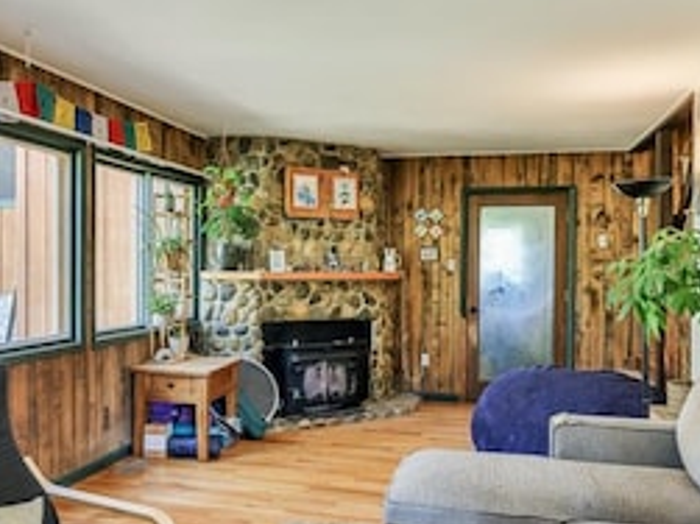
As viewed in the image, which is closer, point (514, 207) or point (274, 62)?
point (274, 62)

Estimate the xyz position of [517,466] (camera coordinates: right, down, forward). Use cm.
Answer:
(62, 78, 272)

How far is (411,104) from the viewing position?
4.85 m

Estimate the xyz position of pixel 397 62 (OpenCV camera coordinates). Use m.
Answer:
(0.24, -1.07, 3.86)

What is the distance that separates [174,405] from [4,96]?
2.32 meters

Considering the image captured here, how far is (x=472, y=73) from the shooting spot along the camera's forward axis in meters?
4.08

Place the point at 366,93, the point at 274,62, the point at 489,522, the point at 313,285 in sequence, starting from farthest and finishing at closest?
the point at 313,285, the point at 366,93, the point at 274,62, the point at 489,522

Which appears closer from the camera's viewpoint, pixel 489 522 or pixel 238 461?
pixel 489 522

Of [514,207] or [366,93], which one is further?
[514,207]

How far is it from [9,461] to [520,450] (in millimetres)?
2450

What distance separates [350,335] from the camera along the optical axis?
20.8 feet

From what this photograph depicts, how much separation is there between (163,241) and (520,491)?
3.55 meters

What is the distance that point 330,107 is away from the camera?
496cm

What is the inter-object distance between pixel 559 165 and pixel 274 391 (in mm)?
3485

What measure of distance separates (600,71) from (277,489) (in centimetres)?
296

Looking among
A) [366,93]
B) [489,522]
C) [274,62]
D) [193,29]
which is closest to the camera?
[489,522]

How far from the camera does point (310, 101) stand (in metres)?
4.79

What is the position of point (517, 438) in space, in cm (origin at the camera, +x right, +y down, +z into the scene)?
(85, 92, 371)

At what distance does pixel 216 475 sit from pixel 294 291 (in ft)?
6.78

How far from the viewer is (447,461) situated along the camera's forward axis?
2.80m

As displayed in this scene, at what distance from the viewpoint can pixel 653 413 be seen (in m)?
3.80

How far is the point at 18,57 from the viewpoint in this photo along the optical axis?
11.9 ft

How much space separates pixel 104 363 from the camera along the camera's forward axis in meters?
4.45
